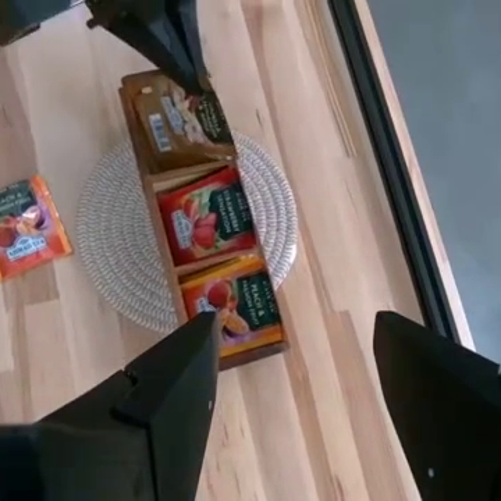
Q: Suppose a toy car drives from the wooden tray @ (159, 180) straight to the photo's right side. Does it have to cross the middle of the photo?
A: yes
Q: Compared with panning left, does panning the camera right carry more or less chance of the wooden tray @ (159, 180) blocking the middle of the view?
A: less
